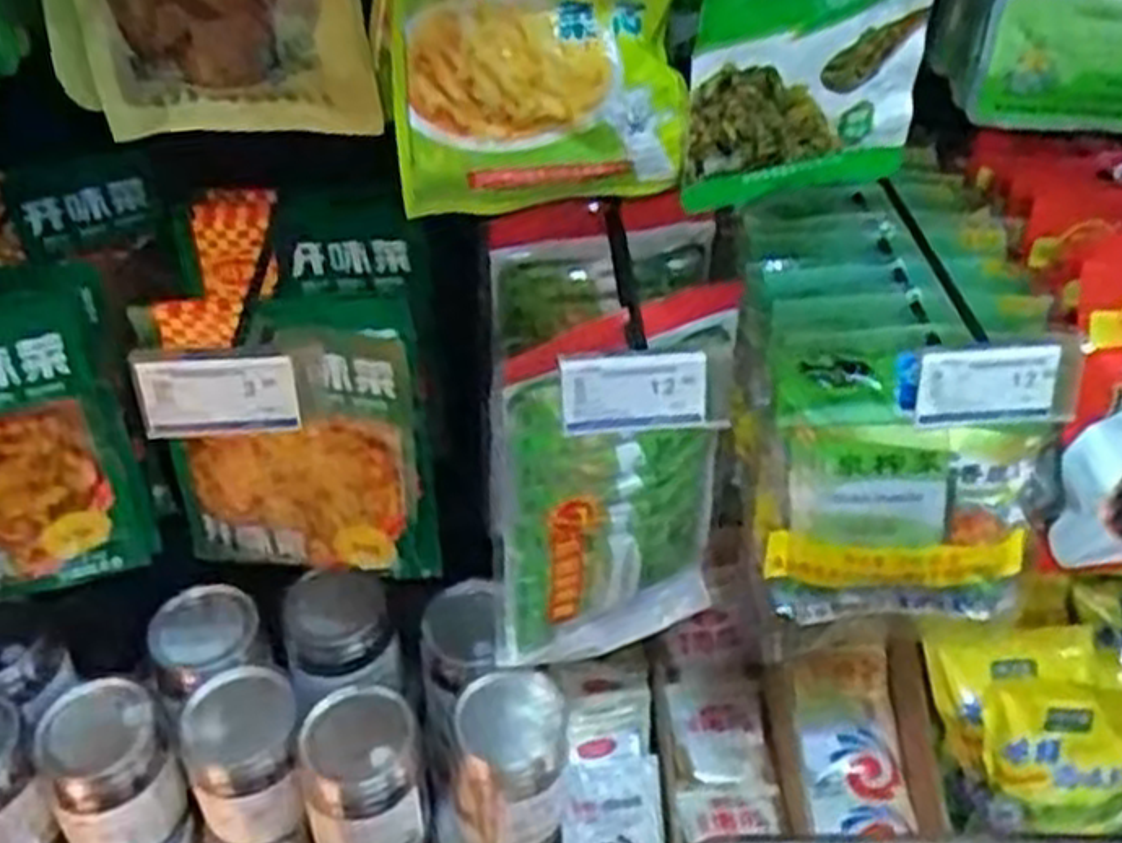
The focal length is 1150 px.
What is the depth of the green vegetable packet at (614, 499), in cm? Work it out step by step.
Edge pixels: (650, 304), (631, 645)
Actual size ≈ 20.0 cm
Apparent size = √((650 − 631)² + (645 − 304)²) = 342 px
Distance = focal length × actual size ÷ apparent size = 1150 × 20.0 ÷ 342 = 67.3 cm
